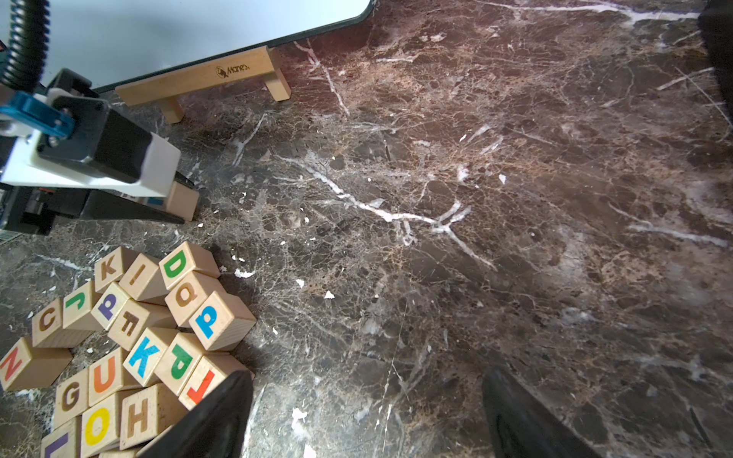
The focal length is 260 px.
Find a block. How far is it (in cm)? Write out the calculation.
Location: (222, 320)
Edge pixels: (202, 303), (240, 341)
Size in the image = sqrt((240 - 202)^2 + (341 - 303)^2) = 54 px
Real size ≈ 3.9 cm
Depth = focal length * real size / size in the image = 260 * 3.9 / 54 = 18.8 cm
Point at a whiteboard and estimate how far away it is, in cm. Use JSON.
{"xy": [115, 40], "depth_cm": 26.9}
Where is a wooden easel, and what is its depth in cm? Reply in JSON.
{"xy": [255, 62], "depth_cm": 25.2}
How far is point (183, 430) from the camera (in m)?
0.07
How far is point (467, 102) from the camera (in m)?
0.24
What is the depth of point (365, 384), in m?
0.18
